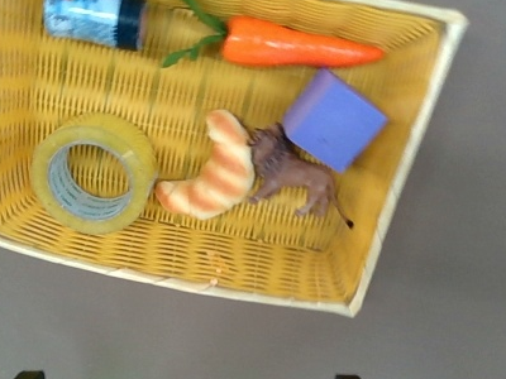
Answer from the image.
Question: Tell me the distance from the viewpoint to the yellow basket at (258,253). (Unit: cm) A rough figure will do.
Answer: 52 cm.

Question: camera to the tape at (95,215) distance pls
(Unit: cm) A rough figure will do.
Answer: 49 cm.

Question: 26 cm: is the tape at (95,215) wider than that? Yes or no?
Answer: No.

